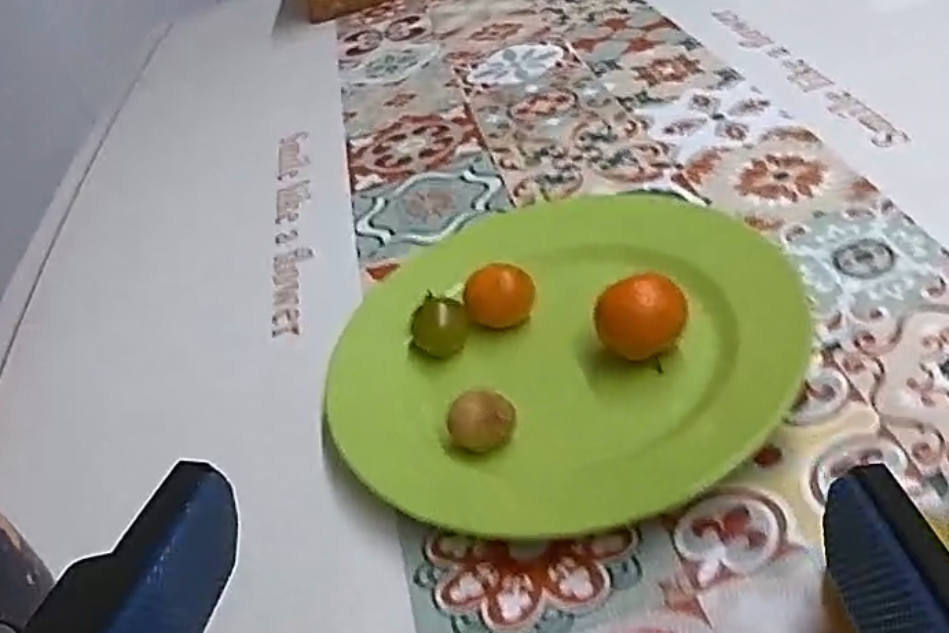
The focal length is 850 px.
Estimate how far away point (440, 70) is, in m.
0.72
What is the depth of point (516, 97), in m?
0.64
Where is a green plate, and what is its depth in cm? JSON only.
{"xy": [611, 443], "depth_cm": 33.8}
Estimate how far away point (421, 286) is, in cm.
43.3
